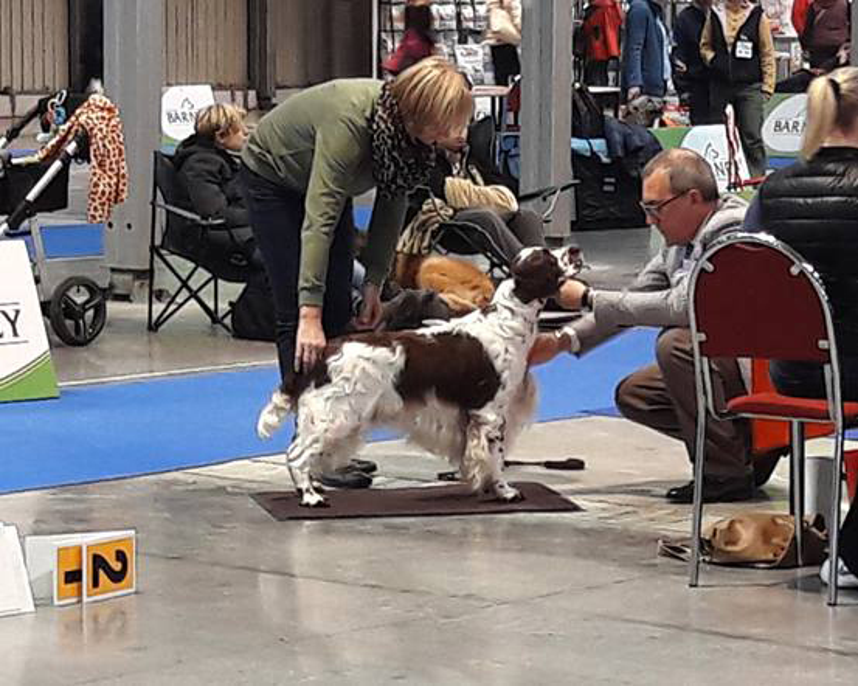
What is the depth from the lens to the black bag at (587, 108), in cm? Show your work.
Edges: (584, 85), (583, 138)
Physical span across the view ≈ 36.4 cm
Span in pixels = √((584 − 583)² + (138 − 85)²) = 53 px
Focal length ≈ 2100 px
Depth = focal length × physical span ÷ span in pixels = 2100 × 36.4 ÷ 53 = 1442.3 cm
